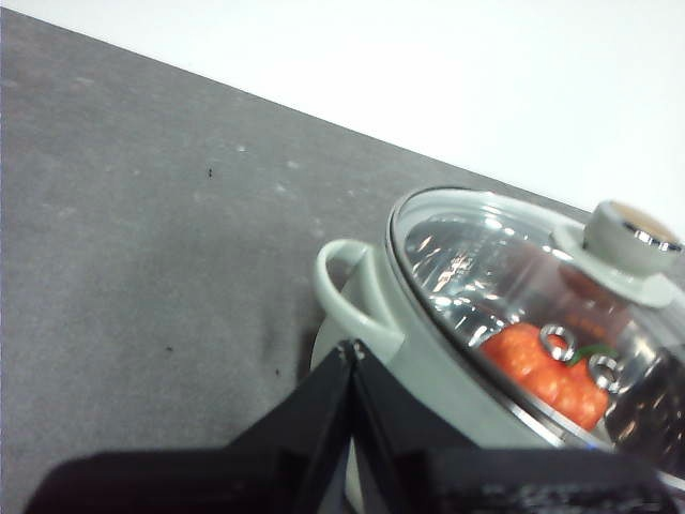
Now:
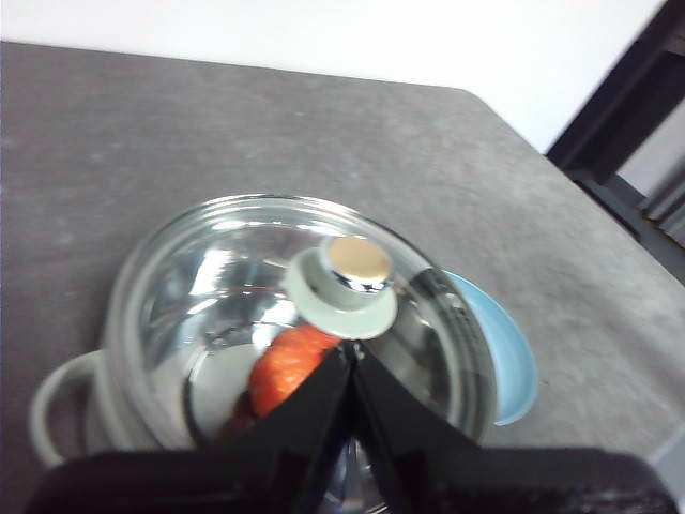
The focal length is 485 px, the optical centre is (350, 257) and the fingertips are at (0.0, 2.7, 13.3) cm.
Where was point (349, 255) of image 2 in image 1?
[634, 217]
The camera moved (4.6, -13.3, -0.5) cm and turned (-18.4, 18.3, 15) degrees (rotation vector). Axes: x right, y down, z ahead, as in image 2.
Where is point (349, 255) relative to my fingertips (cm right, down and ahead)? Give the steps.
Same point in image 1: (634, 217)
Lens distortion: small
Corrected for the turn = (634, 217) rotated by (18.4, -18.3, -15) degrees = (432, 12)
Shift in y = 12 - 255 = -243 px
Pixels from centre = 12 - 257 = -245 px
Depth = (focal length · move down - pixels from centre · move ahead) / shift = (485 · (-13.3) - (-245) · (-0.5)) / (-243) = (-6450.5 - 122.5) / (-243) = -6573 / (-243) = 27.0 cm
Right of the camera = (x - centre x) · depth / focal length = (349 - 350) · 27.0 / 485 = -0.1 cm
Down from the camera = (y - centre y) · depth / focal length = (255 - 257) · 27.0 / 485 = -0.1 cm
From the fingertips = (right, down, depth) - fingertips = (-0.1, -0.1, 27.0) - (0.0, 2.7, 13.3) = (-0.1, -2.8, 13.7) cm
Would the fingertips close on that exact spot? no
